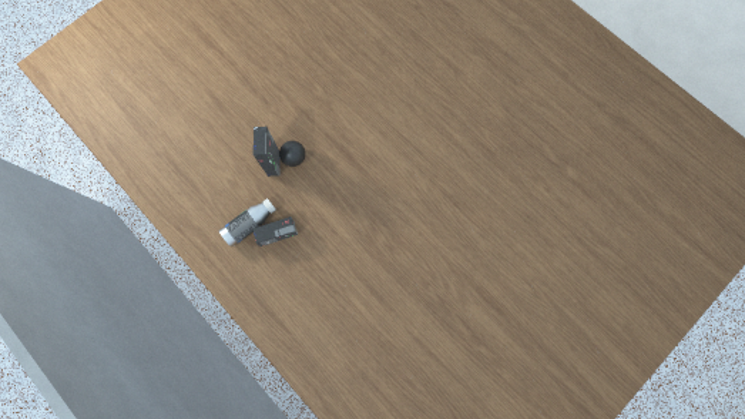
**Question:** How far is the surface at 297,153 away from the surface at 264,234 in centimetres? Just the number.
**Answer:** 18.1

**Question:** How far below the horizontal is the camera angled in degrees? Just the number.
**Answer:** 77

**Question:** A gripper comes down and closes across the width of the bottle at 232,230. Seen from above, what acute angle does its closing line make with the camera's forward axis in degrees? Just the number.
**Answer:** 39

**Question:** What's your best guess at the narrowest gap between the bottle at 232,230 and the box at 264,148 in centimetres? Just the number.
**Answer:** 5.6

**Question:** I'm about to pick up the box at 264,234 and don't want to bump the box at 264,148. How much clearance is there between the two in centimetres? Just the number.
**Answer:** 10.5

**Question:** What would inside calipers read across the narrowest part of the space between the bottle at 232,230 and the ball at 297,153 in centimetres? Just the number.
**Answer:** 8.2

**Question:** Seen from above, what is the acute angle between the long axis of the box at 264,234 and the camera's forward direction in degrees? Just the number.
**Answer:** 70

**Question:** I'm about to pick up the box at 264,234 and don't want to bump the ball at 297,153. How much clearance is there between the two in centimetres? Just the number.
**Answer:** 11.3

